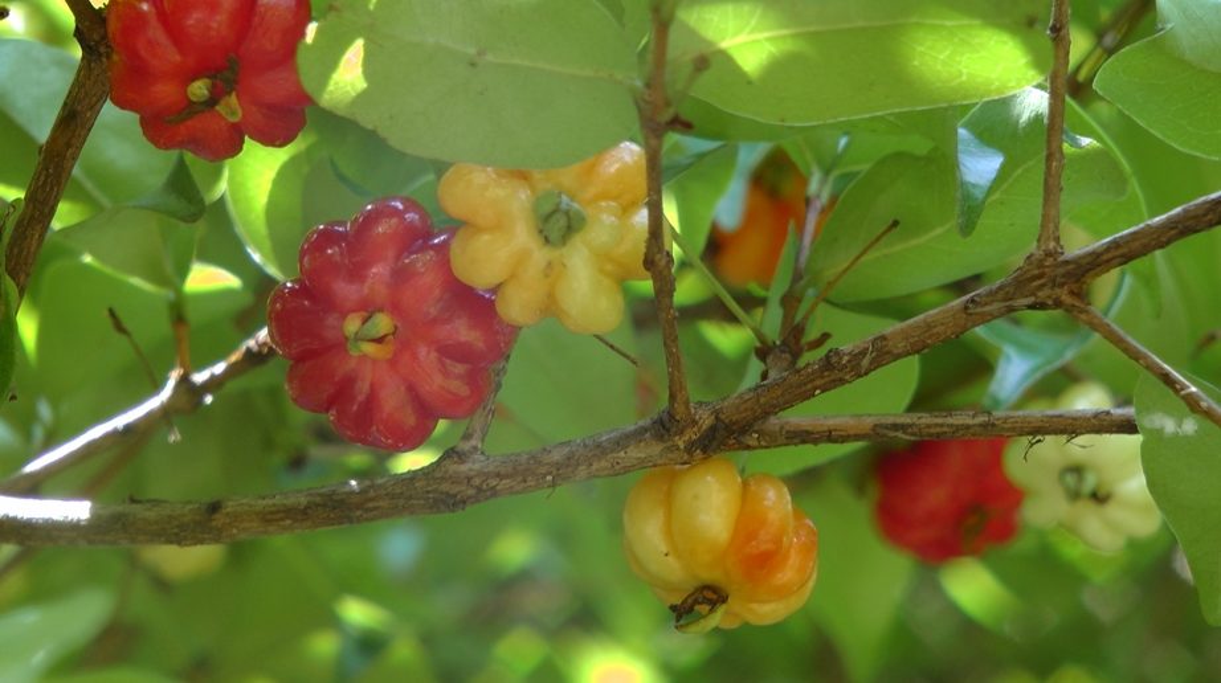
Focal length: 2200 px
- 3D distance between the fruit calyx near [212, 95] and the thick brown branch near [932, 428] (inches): 3
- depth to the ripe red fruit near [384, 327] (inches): 10
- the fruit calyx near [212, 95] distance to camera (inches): 10
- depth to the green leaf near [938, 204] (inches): 10
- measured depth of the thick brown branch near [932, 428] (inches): 9
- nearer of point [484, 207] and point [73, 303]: point [484, 207]
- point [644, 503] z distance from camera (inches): 10
